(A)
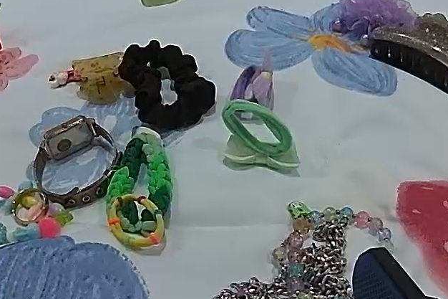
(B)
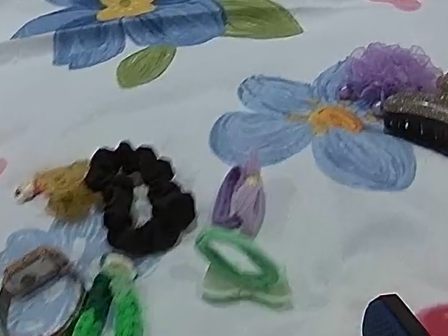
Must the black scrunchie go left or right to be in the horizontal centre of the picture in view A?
Right
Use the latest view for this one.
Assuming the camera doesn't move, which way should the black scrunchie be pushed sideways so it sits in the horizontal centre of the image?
Right
